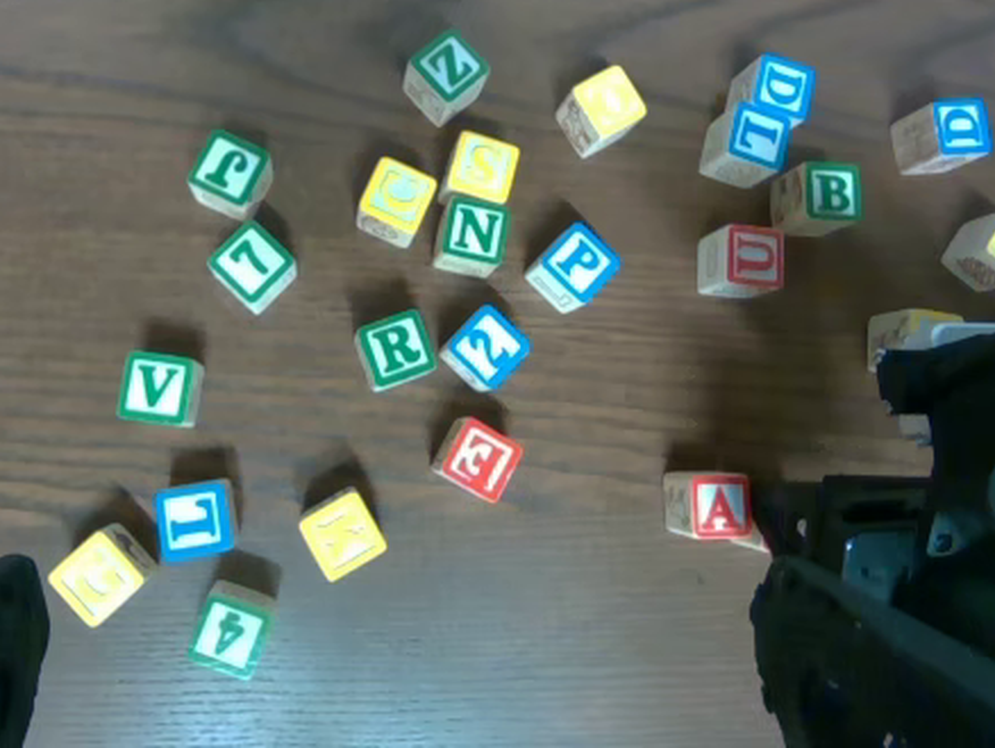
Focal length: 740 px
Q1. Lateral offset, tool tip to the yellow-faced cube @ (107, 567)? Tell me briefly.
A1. From here, 123 mm left.

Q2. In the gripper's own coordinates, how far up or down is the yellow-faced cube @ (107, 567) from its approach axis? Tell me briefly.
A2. It's 156 mm down in the gripper's frame.

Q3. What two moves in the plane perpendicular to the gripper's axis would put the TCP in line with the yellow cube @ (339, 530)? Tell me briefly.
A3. Move 24 mm left and 150 mm down.

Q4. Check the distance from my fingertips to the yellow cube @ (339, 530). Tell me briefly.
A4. Around 242 mm, I'd say.

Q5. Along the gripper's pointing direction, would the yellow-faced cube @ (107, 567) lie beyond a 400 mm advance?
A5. No.

